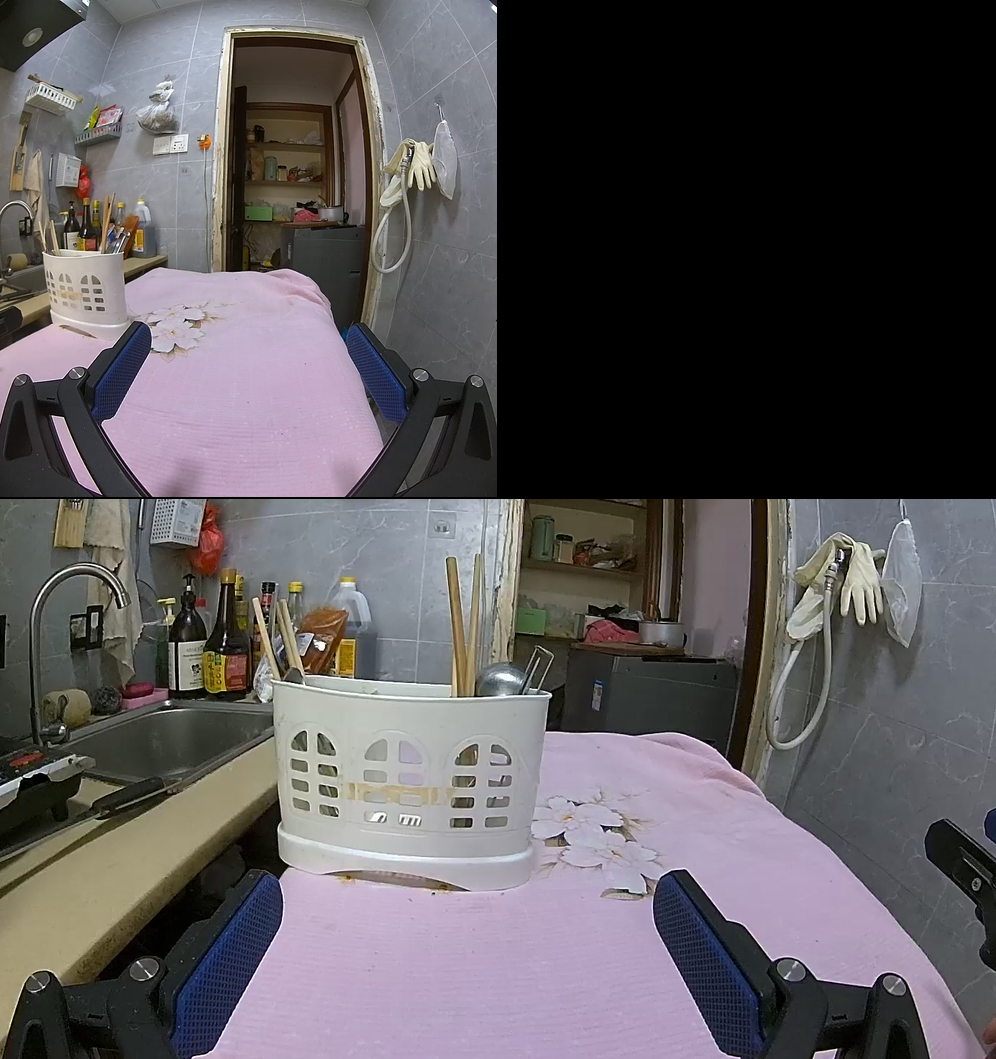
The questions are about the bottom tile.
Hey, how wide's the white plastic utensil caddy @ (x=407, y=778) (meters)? 0.176 meters
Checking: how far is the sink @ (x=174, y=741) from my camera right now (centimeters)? 72.0 centimeters
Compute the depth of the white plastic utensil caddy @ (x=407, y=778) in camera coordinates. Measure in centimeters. 26.4 centimeters
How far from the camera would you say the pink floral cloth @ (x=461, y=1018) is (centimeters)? 17.3 centimeters
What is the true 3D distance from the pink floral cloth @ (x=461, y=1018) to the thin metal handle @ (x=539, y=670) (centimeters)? 22.5 centimeters
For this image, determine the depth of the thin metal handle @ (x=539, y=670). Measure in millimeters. 301 millimeters
